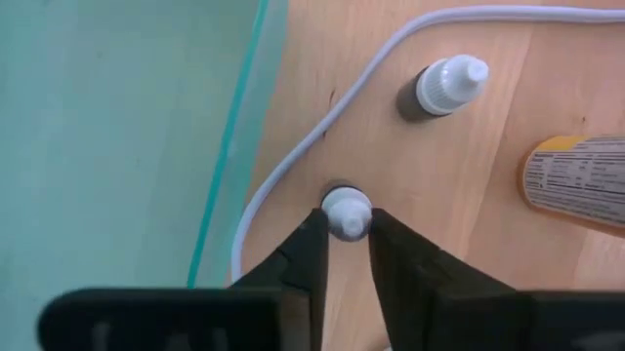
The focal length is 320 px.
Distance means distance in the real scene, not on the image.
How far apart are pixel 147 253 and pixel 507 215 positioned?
160 mm

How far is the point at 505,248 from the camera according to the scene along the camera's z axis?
0.140m

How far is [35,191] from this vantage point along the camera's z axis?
0.461ft

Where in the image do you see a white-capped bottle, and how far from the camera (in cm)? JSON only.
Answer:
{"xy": [345, 212], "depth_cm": 10.0}

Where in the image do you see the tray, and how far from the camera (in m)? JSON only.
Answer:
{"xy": [117, 127], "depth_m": 0.138}

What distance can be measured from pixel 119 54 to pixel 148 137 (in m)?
0.038

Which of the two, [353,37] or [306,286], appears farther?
[353,37]

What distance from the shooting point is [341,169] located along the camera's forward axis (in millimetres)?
138

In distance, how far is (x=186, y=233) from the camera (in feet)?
0.462

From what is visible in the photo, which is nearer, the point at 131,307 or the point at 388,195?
the point at 131,307

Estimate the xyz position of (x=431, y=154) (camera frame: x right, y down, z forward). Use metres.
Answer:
(0.051, -0.009, 0.137)

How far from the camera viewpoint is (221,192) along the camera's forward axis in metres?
0.139

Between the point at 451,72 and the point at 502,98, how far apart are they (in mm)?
55

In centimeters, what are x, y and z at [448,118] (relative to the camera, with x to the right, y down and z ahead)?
(5.8, -2.5, 13.6)

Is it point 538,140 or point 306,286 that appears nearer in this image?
point 306,286

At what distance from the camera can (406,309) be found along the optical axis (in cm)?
7.4

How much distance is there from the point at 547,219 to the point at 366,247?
0.080 meters

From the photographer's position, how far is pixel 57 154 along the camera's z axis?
0.456ft

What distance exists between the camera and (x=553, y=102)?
13.5 centimetres
